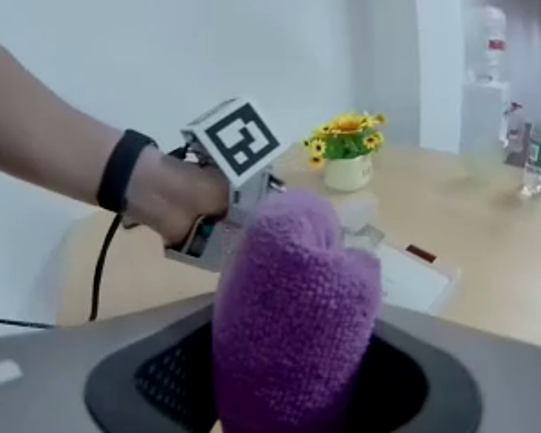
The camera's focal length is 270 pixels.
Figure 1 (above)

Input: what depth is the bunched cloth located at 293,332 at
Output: 2.7 inches
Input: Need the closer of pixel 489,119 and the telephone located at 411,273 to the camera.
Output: The telephone located at 411,273
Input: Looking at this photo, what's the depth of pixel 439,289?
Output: 10.6 inches
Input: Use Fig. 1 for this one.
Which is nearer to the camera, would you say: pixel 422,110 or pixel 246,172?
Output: Pixel 246,172
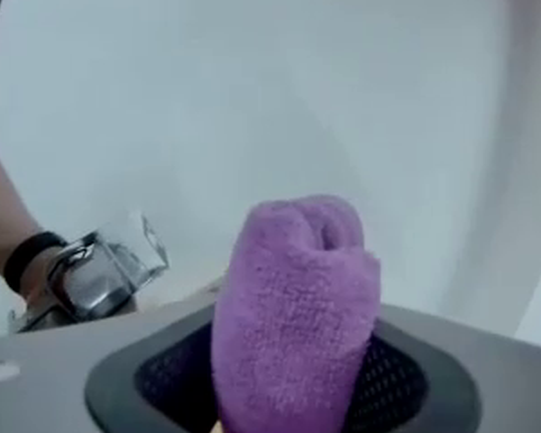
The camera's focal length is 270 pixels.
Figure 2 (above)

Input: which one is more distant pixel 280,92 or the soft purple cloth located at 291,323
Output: Pixel 280,92
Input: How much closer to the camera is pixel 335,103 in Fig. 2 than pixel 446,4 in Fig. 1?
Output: 8.5 inches
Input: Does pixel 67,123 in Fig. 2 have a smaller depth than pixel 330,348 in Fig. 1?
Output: No
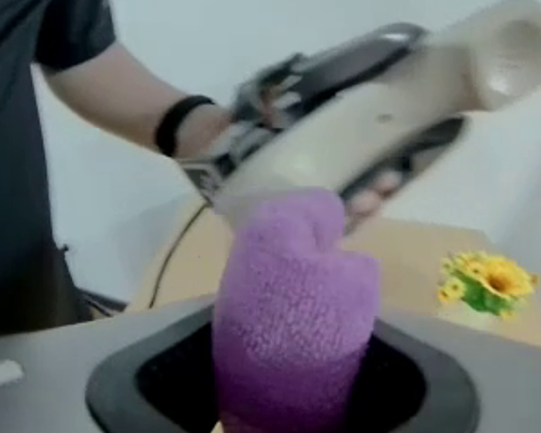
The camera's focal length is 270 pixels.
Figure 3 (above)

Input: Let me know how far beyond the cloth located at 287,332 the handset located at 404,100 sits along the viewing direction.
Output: 2.3 inches
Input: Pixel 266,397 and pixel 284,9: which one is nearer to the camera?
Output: Pixel 266,397
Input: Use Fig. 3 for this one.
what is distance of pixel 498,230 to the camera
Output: 35.0 inches
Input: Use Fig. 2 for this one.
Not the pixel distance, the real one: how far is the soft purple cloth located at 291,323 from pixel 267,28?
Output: 29.5 inches
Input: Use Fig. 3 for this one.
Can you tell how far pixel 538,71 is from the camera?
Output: 3.6 inches
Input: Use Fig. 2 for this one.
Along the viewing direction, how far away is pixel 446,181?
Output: 32.7 inches
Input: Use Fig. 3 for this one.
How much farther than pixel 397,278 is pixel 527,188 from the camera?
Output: 6.1 inches
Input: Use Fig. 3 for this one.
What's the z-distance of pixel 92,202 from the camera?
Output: 35.7 inches
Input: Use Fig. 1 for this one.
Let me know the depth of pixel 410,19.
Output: 33.8 inches
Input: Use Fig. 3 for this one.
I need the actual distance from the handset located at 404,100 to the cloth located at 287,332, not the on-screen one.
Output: 4.9 inches
